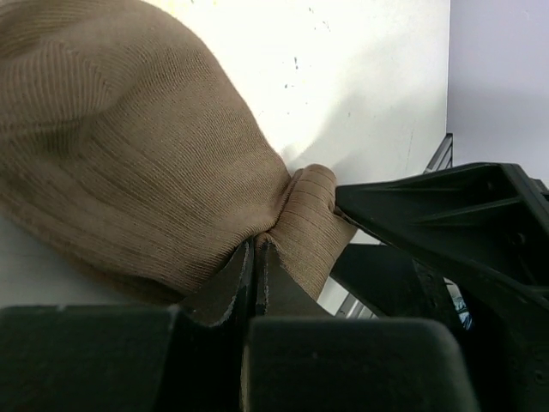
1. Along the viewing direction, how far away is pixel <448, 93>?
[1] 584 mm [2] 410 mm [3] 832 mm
[1]
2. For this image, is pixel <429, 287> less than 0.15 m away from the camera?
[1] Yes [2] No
[2]
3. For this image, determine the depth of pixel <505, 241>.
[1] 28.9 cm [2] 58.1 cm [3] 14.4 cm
[3]
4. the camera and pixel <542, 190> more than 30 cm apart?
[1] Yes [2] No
[2]
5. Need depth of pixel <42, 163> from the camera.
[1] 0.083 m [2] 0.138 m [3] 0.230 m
[1]
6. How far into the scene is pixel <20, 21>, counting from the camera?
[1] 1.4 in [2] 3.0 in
[2]
